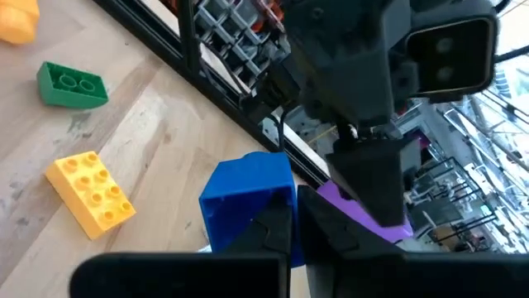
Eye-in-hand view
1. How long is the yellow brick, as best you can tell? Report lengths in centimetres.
6.1 centimetres.
